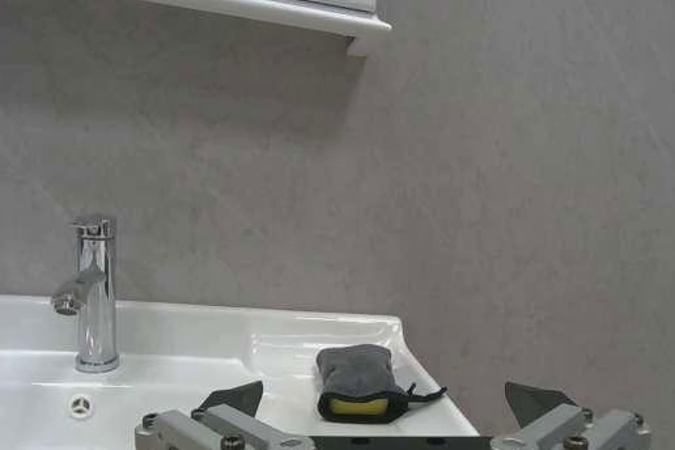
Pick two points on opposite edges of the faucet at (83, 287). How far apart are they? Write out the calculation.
True size ≈ 19.4 cm
Opposite edges: (82, 216), (85, 372)
Size in pixels = sqrt((85 - 82)^2 + (372 - 216)^2) = 156 px
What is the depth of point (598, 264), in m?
0.843
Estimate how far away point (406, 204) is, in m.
0.758
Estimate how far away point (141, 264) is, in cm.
69.8
